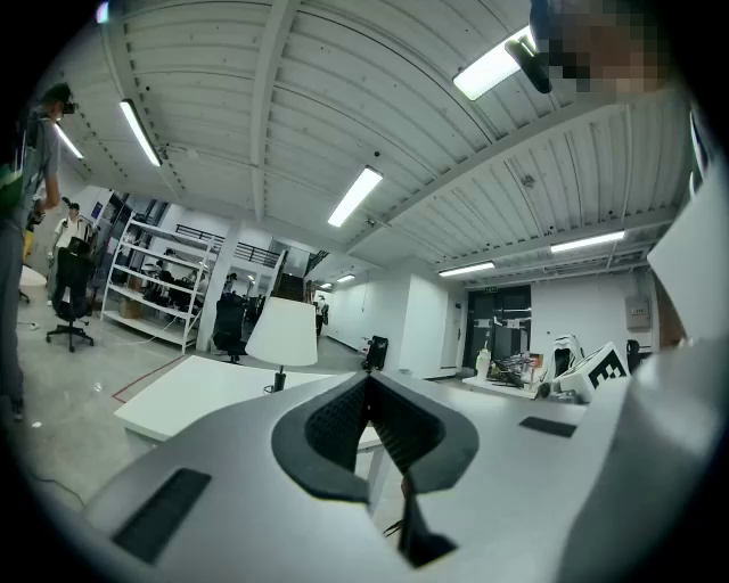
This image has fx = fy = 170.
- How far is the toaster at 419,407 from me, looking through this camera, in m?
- This photo doesn't show any toaster.
